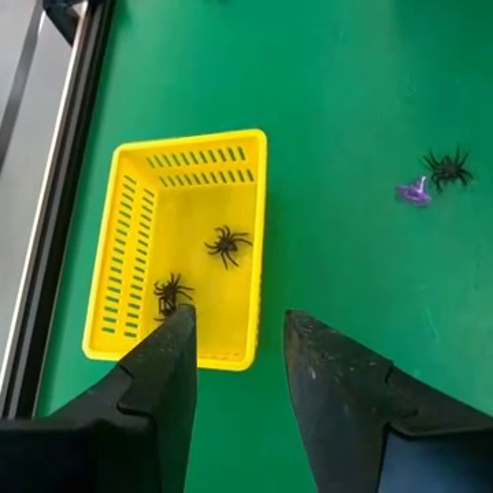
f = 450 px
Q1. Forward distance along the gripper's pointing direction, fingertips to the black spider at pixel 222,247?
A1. Estimated 0.211 meters.

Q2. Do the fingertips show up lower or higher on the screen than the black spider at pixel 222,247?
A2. In the image, the fingertips appear lower than the black spider at pixel 222,247.

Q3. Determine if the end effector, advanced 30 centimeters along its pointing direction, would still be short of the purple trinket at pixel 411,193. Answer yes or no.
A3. no

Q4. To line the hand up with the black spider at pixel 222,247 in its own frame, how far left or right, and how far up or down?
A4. Move 0.005 meters to the right and 0.054 meters down.

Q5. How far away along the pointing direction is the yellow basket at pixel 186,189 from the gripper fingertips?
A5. 0.252 meters ahead.

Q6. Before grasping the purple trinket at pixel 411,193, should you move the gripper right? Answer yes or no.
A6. yes

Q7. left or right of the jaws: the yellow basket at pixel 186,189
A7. For the yellow basket at pixel 186,189, it's left.

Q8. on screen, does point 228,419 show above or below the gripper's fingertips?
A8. Point 228,419 appears below the gripper's fingertips in the image.

